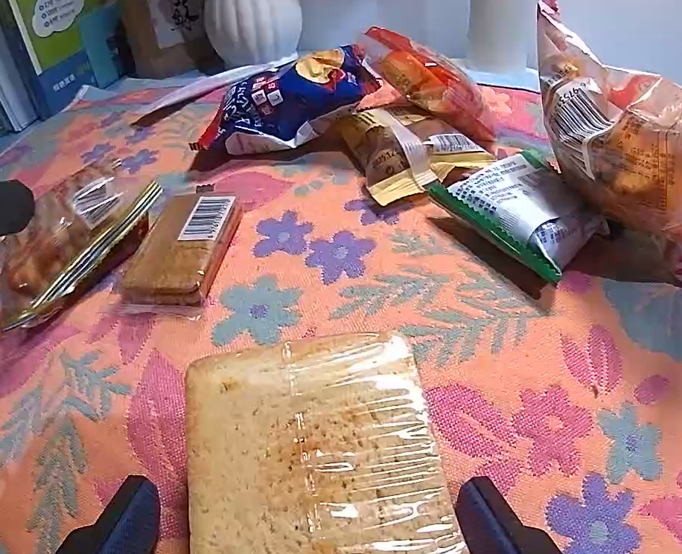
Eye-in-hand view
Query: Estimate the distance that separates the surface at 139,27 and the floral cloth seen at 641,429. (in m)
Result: 0.540 meters
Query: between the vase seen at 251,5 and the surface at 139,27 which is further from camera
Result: The surface at 139,27
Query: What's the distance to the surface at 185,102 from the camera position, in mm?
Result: 333 millimeters
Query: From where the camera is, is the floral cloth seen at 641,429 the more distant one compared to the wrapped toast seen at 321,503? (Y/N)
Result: Y
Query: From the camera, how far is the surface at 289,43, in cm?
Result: 40.6 centimeters
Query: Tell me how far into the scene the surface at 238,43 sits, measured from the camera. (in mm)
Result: 384 millimeters
